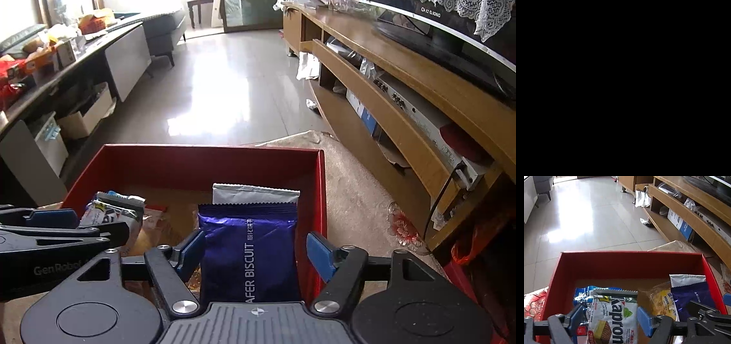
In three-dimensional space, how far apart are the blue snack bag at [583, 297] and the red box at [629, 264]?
11.1 cm
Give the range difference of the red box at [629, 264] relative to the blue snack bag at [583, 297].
8.6 cm
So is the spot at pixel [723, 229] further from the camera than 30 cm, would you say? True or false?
true
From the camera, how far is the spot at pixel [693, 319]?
9.3 cm
